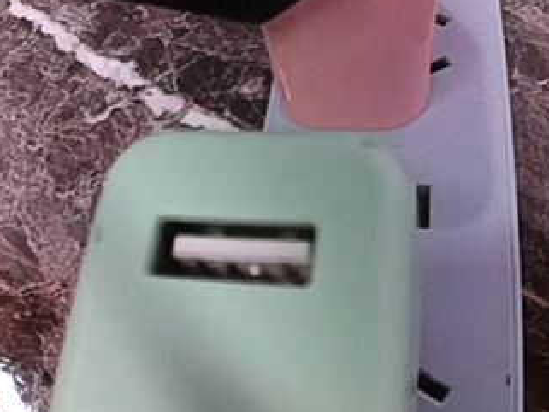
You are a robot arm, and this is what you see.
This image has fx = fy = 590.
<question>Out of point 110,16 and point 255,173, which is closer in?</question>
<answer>Point 255,173.</answer>
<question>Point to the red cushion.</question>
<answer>No red cushion in view.</answer>
